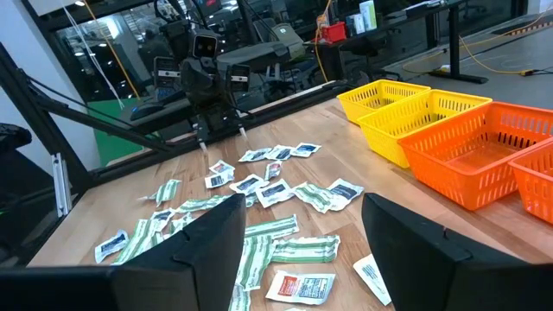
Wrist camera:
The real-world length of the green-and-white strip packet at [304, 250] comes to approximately 7.2cm.
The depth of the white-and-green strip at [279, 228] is 35.9cm.
